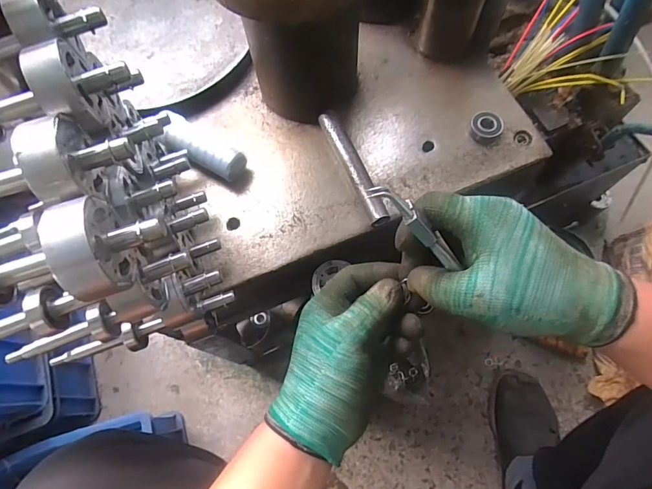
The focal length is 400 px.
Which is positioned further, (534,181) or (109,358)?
(109,358)

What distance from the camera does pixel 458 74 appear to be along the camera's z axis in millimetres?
472

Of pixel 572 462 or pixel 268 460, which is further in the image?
pixel 572 462

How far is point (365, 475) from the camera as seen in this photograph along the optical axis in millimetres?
711

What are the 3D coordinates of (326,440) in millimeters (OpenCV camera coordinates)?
(0, 137, 280)

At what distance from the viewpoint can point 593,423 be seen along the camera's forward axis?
553mm

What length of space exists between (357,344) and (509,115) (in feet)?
1.069

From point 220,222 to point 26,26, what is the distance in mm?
218

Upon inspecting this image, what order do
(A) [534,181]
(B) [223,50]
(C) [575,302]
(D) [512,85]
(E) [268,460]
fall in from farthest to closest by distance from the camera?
(A) [534,181] > (D) [512,85] > (B) [223,50] > (E) [268,460] > (C) [575,302]

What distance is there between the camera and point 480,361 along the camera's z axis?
76.9cm

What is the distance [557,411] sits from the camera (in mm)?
747

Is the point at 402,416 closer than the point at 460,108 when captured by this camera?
No

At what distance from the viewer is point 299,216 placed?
0.413 meters

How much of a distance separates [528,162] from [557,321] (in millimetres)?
236

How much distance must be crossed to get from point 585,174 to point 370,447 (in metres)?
0.586

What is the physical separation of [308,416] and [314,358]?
39 millimetres

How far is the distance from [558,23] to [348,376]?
1.740 feet

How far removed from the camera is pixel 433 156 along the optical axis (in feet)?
1.417

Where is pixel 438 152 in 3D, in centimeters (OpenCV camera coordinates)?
(12.2, -9.9, 43.4)

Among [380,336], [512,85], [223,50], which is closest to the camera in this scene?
[380,336]

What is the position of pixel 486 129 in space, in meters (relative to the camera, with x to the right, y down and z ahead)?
(0.173, -0.124, 0.431)

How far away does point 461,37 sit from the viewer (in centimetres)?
45.6

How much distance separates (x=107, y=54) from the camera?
0.471 meters
